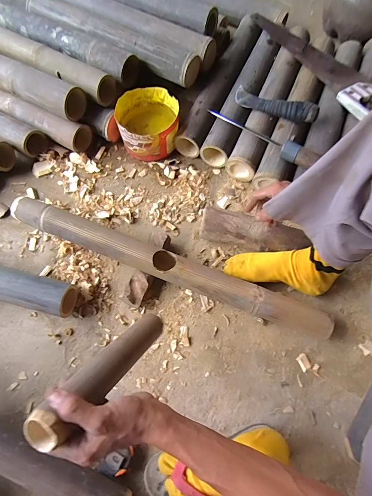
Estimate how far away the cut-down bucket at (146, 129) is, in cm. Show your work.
Edges: (147, 87), (147, 162)
True span ≈ 19.2 cm
Span in pixels = 162 - 87 = 75 px
Focal length ≈ 290 px
Distance from the camera = focal length * true span / span in pixels = 290 * 19.2 / 75 = 74.2 cm
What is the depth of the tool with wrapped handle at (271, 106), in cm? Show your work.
Edges: (234, 96), (317, 116)
True span ≈ 20.6 cm
Span in pixels = sqrt((317 - 234)^2 + (116 - 96)^2) = 85 px
Distance from the camera = focal length * true span / span in pixels = 290 * 20.6 / 85 = 70.3 cm
